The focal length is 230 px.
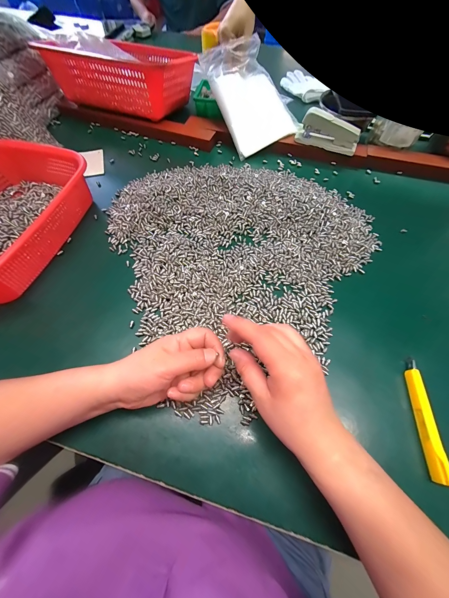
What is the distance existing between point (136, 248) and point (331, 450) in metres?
0.368

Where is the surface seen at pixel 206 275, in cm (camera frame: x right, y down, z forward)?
(-2.8, -3.6, 34.8)

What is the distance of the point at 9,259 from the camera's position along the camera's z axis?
0.290 meters

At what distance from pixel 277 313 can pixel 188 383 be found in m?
0.163

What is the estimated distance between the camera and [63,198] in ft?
1.112

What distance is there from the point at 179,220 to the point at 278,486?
400 millimetres

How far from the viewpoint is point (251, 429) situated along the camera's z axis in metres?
0.257

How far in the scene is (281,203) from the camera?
407 millimetres

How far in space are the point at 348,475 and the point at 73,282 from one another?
1.355 feet

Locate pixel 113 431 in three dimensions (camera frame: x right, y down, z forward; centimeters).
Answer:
(-12.7, 15.2, 25.7)

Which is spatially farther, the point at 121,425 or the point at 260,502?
the point at 121,425

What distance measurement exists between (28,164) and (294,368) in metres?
0.589

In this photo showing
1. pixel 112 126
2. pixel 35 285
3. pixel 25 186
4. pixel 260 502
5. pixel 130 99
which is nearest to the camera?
pixel 260 502

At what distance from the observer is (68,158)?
15.29 inches

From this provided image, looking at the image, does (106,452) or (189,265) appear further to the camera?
(189,265)

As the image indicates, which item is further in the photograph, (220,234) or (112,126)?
(112,126)

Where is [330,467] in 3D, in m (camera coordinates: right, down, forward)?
(0.083, 0.133, 0.177)

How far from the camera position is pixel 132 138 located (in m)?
0.538

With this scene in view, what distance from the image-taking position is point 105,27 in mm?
833

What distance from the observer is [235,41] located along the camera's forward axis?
1.478ft

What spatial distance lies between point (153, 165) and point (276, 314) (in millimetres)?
427

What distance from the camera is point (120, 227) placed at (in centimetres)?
39.5

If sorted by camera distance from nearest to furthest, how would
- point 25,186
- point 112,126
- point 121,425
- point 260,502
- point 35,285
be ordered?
point 260,502 < point 121,425 < point 35,285 < point 25,186 < point 112,126
